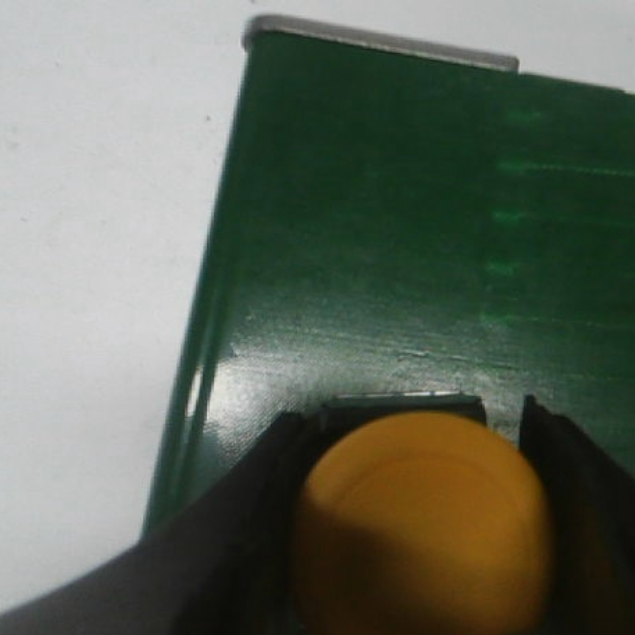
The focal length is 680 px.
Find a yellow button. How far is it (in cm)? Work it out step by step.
Location: (423, 562)
Opposite edges: (293, 539), (552, 539)
Size in pixels = 552 - 293 = 259 px
Real size ≈ 3.9 cm
Distance from the camera = focal length × real size / size in pixels = 680 × 3.9 / 259 = 10.2 cm
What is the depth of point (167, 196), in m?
0.254
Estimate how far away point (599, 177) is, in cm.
19.7
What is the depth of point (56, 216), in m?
0.249
